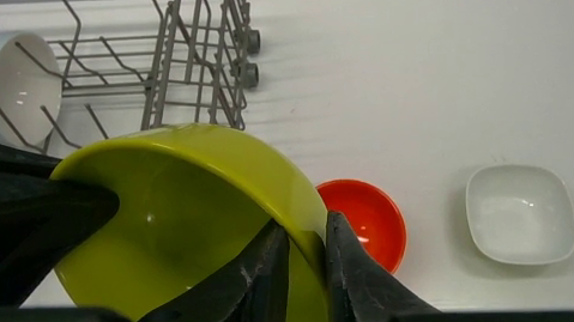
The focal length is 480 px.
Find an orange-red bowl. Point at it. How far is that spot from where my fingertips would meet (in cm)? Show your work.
Where the fingertips would meet: pixel (308, 223), depth ~ 14.9 cm
Orange-red bowl: pixel (368, 219), depth ~ 47.3 cm
Forward = object depth - fingertip depth = 47.3 - 14.9 = 32.4 cm
Right of the fingertips ~ 4.9 cm
Down from the fingertips ~ 3.8 cm
Distance = sqrt(forward**2 + right**2 + down**2) = sqrt(32.4**2 + 4.9**2 + 3.8**2) = 33.0 cm
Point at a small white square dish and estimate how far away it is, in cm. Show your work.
Position in the image: (520, 213)
Edge pixels: (521, 165), (521, 265)
Size in pixels = 265 - 165 = 100 px
True size ~ 9.8 cm
Distance from the camera = focal length * true size / size in pixels = 480 * 9.8 / 100 = 47.0 cm
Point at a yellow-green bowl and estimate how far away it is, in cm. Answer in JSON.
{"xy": [179, 219], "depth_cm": 21.1}
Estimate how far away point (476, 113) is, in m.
0.550
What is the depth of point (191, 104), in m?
0.528
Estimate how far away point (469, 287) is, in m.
0.466
